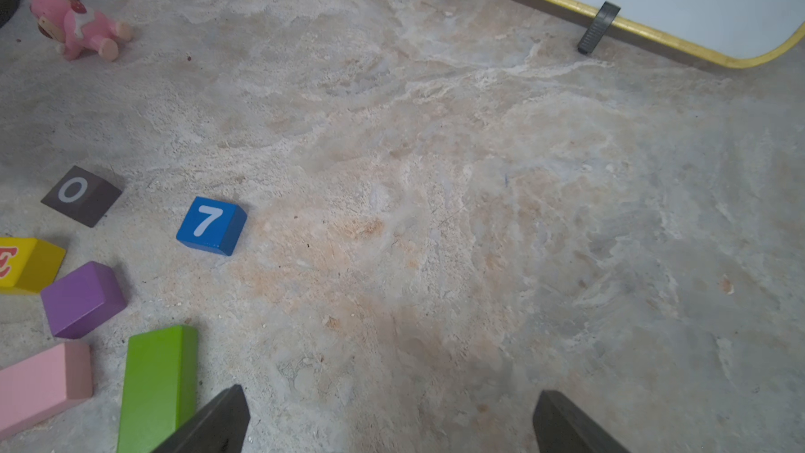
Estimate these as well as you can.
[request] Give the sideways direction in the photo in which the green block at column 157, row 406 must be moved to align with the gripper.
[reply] right
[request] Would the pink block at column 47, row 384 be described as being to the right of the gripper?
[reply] no
